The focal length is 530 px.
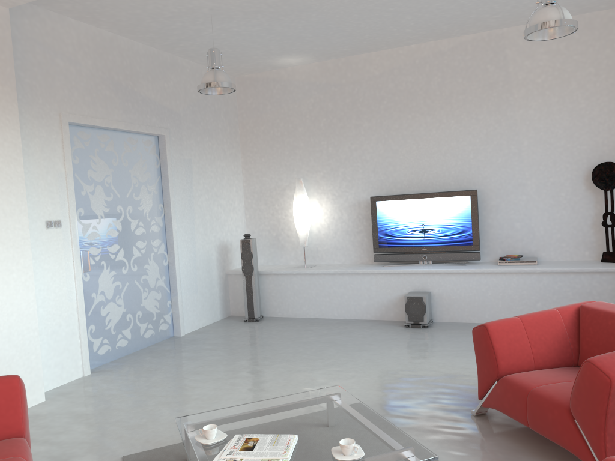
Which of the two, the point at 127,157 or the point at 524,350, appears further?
the point at 127,157

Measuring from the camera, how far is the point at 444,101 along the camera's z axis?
6817 millimetres

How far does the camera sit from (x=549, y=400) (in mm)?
2922

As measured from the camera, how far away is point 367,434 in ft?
9.29

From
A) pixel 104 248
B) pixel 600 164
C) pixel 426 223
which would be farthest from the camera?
pixel 426 223

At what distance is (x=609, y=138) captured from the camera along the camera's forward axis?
6.11m

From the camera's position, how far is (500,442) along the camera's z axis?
10.7ft

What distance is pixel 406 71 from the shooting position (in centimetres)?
698

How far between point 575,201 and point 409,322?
2.43m

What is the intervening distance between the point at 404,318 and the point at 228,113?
3.85 meters

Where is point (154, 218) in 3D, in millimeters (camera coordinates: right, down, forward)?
(-1831, -147, 6357)

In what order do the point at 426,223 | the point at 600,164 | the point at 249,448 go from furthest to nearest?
the point at 426,223
the point at 600,164
the point at 249,448

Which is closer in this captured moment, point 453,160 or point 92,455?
point 92,455

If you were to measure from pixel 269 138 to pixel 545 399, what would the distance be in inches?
226

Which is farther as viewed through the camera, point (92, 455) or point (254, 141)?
point (254, 141)

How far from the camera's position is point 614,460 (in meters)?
1.67

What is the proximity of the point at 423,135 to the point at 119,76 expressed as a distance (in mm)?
3771

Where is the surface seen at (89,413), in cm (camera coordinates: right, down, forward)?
(-172, 144, 421)

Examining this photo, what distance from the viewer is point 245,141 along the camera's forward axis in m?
8.03

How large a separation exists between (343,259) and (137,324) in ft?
9.62

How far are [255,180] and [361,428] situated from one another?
552 cm

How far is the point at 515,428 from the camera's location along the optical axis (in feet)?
11.3

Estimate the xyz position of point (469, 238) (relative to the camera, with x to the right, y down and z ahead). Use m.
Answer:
(2.01, 0.10, 6.58)
